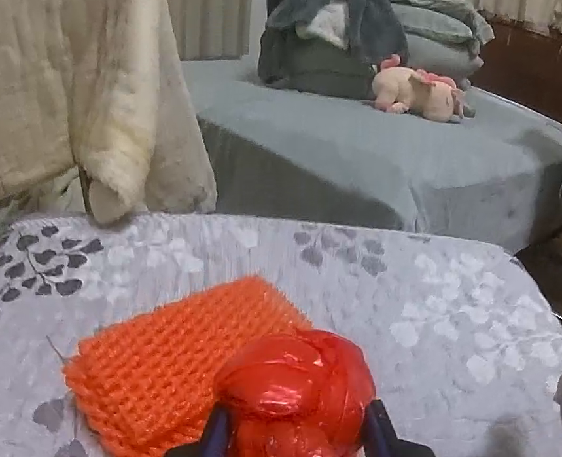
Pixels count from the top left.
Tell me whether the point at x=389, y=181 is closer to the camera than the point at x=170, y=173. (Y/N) N
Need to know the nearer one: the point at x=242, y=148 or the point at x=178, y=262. point at x=178, y=262
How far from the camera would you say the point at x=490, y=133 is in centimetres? 115.1
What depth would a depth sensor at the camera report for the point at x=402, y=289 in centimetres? 32.1
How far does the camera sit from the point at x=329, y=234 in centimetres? 37.9
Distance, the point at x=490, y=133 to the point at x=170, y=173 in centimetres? 105.1
